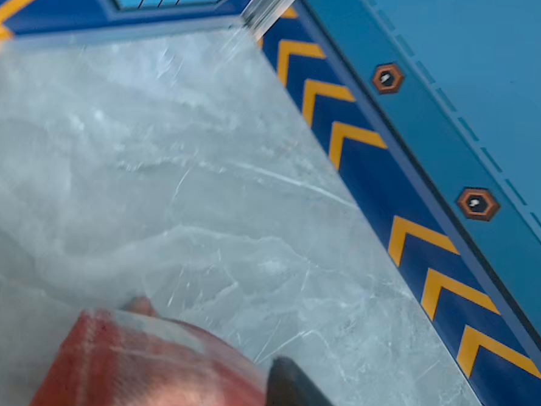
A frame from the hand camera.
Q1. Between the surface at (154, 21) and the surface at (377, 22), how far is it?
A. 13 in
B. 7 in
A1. A

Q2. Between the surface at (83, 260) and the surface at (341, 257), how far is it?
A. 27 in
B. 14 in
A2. B

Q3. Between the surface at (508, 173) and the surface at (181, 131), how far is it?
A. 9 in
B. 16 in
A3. B

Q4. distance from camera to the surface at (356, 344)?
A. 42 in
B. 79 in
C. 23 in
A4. C

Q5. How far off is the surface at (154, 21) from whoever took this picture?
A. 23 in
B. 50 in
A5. A

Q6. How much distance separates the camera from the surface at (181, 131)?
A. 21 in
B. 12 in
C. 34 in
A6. A

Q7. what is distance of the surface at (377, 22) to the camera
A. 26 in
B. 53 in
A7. A

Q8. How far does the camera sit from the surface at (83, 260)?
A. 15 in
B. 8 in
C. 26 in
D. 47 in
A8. A

